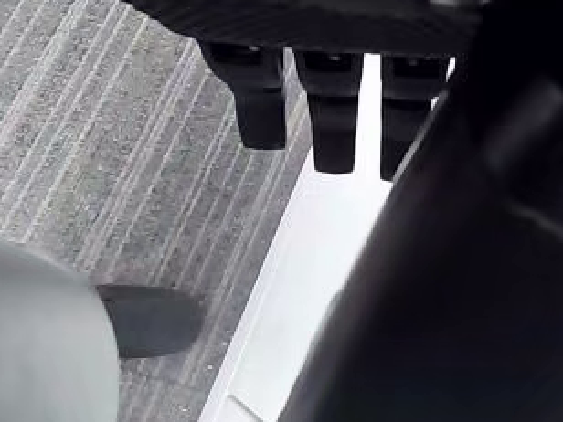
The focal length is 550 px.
Guess how far the surface at 357,415 is from the lens. Use metres. Return JSON.

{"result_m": 0.066}

how far the surface at 344,358 from the surface at 357,415
Use metres. Return JSON.

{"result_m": 0.008}

Estimate the distance from the camera to the surface at 187,167. Use metres. Return JSON.

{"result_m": 0.656}

what is distance of the surface at 154,410 to the camera
Use metres. Return JSON.

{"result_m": 0.646}

